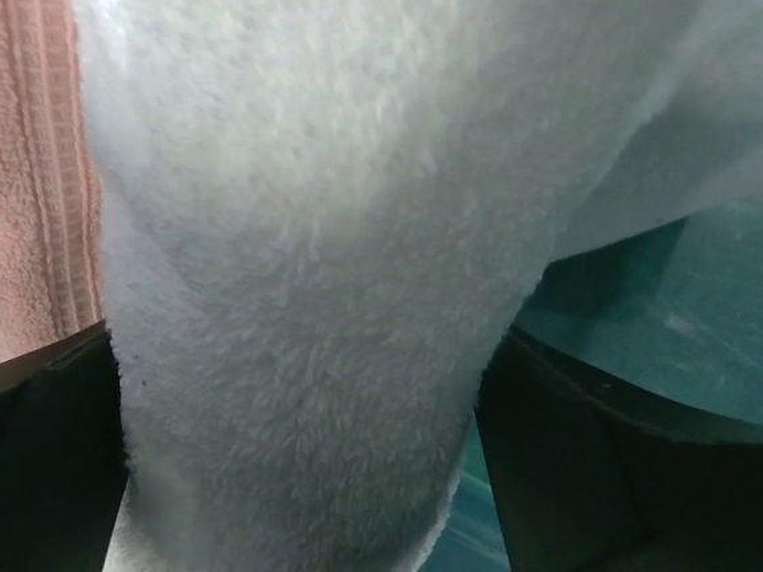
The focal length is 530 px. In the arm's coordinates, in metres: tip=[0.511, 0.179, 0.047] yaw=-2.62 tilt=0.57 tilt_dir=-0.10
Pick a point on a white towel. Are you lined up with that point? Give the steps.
White towel: pixel (355, 128)
Where the gripper would land: (313, 315)
Offset right in the image ≈ 0.031 m
Offset up in the image ≈ 0.071 m
Image right, in the arm's axes = (cos(yaw), sin(yaw)) = (cos(-2.62), sin(-2.62)) = (-0.867, -0.498)
Image up, in the arm's axes = (-sin(yaw), cos(yaw)) = (0.498, -0.867)
Move = offset right × image right + offset up × image up = 0.031 × (-0.867, -0.498) + 0.071 × (0.498, -0.867) = (0.008, -0.077) m
New position = tip + move = (0.511, 0.179) + (0.008, -0.077) = (0.519, 0.102) m
Distance to move = √(0.008² + (-0.077)²) = 0.077 m
Lined up (within 0.02 m)? 0.077 ≥ 0.02, so no
